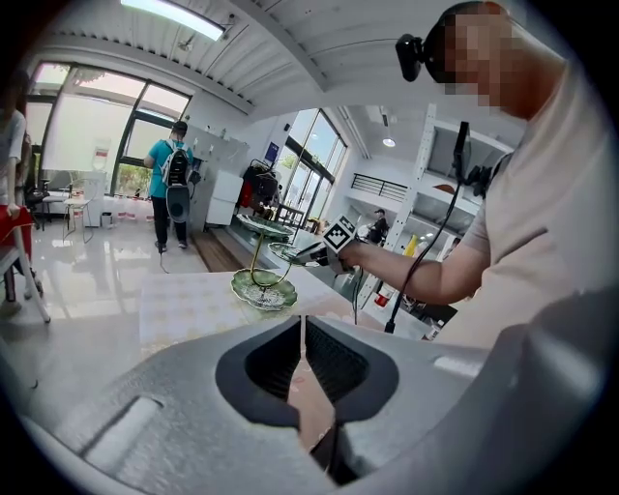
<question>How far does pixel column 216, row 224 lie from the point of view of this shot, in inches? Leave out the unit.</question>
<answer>106.7</answer>
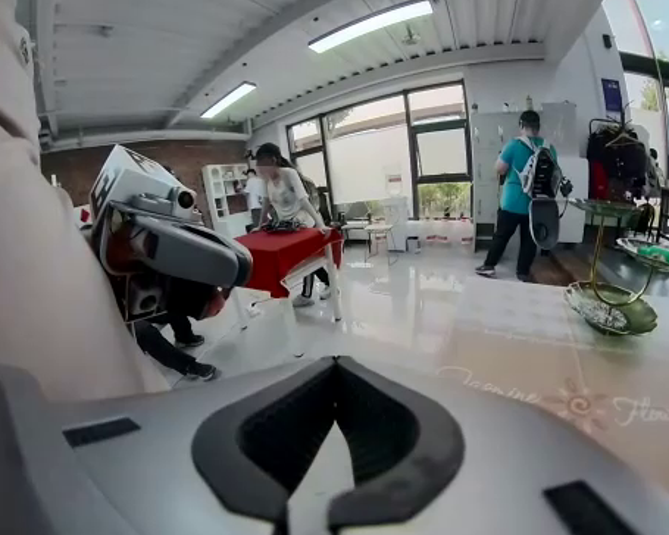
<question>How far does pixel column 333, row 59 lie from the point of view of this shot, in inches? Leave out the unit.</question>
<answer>93.0</answer>
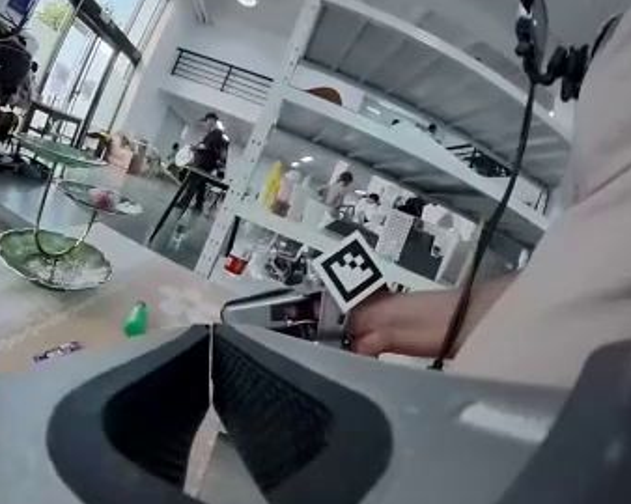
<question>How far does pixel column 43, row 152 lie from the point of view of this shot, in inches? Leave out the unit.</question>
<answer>10.7</answer>
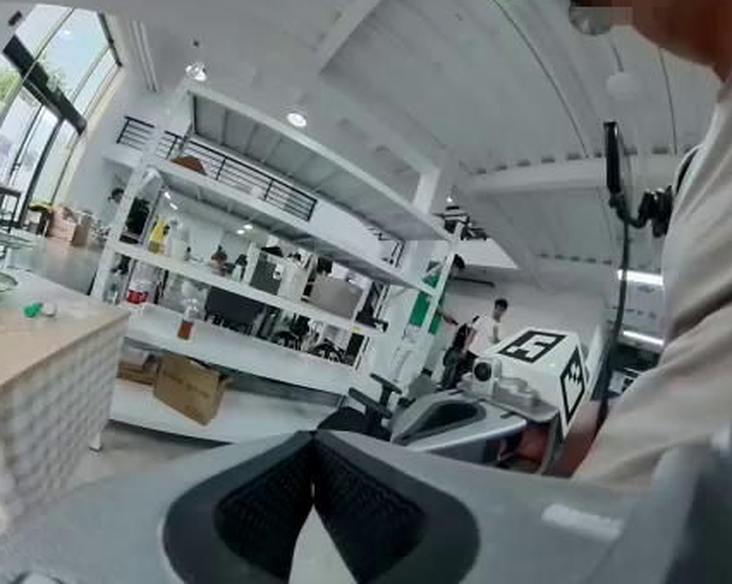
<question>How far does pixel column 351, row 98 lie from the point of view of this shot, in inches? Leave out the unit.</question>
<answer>72.4</answer>
